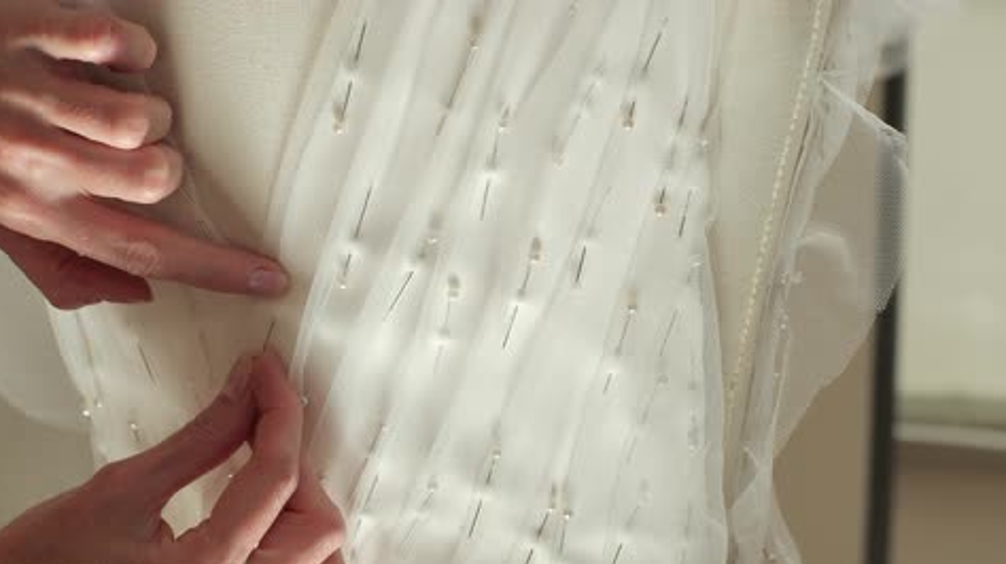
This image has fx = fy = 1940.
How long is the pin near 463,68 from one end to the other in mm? Looks like 37 millimeters.
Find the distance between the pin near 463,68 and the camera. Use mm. I'd estimate 595 millimeters.
